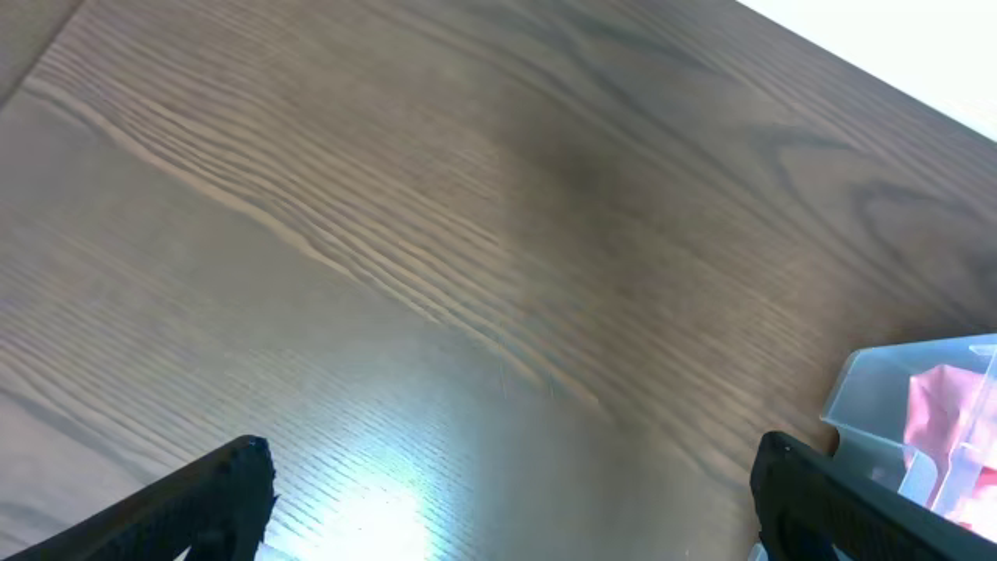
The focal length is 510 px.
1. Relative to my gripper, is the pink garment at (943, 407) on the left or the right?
Looks like right.
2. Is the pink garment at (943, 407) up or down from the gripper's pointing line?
It's down in the gripper's frame.
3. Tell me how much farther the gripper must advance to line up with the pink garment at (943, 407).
About 18.3 cm along the axis.
